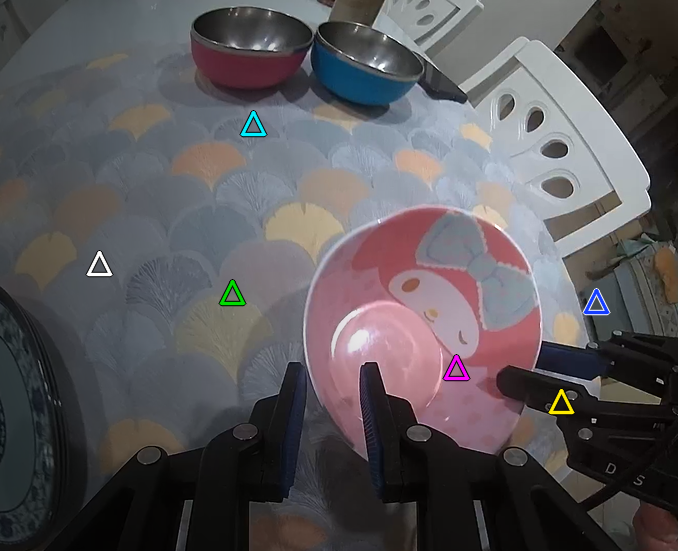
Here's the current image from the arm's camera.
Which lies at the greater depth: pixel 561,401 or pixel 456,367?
Pixel 456,367 is the farther one.
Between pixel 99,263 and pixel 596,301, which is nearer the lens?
Looks like pixel 99,263.
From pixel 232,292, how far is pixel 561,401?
I'd say 19.0cm.
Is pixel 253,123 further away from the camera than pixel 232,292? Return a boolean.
true
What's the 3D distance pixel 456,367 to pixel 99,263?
It comes to 24.5cm.
